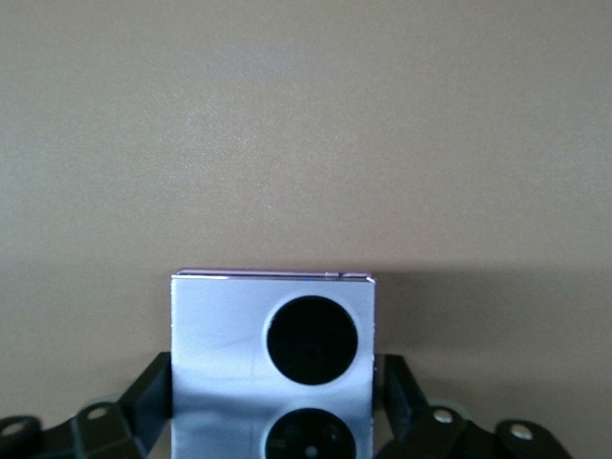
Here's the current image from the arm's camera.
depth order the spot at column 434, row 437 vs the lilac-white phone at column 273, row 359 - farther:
The lilac-white phone at column 273, row 359
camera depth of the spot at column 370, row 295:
12.9 centimeters
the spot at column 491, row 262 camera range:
14.3 centimeters
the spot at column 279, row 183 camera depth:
14.7 centimeters
